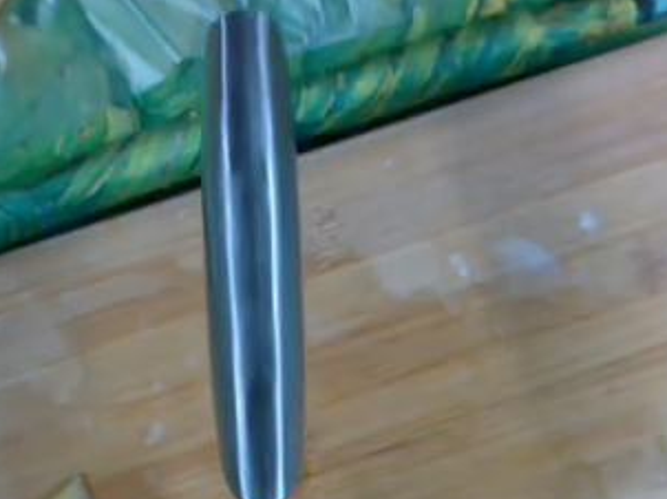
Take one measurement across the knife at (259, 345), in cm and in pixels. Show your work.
Physical span ≈ 1.7 cm
Opposite edges: (211, 348), (303, 344)
Span in pixels = √((303 − 211)² + (348 − 344)²) = 92 px
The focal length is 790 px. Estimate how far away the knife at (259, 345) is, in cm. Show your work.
Depth = focal length × physical span ÷ span in pixels = 790 × 1.7 ÷ 92 = 14.6 cm
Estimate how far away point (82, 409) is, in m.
0.258
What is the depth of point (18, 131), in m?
0.272
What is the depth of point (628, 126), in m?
0.286
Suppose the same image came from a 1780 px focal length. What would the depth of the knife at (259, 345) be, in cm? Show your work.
Depth = focal length × physical span ÷ span in pixels = 1780 × 1.7 ÷ 92 = 32.9 cm
